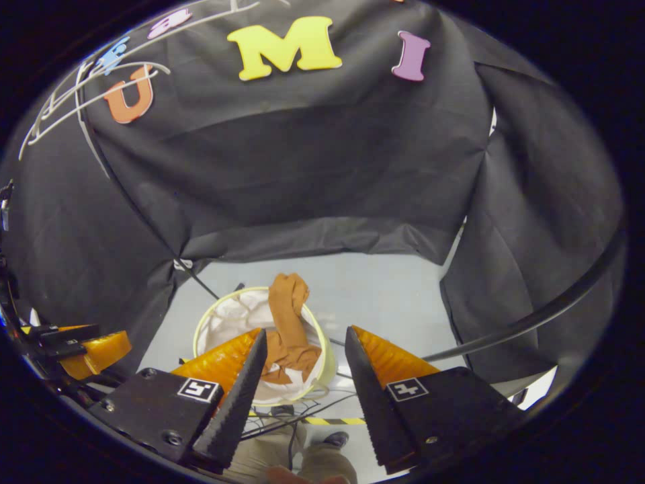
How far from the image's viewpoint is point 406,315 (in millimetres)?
871

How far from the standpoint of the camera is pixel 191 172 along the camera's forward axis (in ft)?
2.27

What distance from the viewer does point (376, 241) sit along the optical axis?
3.795ft

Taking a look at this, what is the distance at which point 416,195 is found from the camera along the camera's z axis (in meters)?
0.99

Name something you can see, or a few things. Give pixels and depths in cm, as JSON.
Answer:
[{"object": "hamper", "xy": [226, 316], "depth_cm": 52.6}]

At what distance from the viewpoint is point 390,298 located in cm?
94.2

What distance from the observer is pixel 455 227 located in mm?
954

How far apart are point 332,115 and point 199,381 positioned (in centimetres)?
79.9

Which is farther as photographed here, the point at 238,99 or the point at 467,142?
the point at 467,142

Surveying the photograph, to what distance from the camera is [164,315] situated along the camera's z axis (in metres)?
0.95

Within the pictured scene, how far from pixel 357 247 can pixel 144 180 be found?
1107 millimetres

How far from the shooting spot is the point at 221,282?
107.4 centimetres

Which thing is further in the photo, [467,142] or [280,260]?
[280,260]

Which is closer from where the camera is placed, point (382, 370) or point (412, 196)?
point (382, 370)

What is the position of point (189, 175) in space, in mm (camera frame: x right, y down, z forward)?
(-522, -305, 700)

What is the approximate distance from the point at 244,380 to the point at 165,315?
129.8 centimetres

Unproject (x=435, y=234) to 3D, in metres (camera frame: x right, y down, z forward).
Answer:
(0.611, -0.050, 1.056)

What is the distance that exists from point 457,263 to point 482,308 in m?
0.27
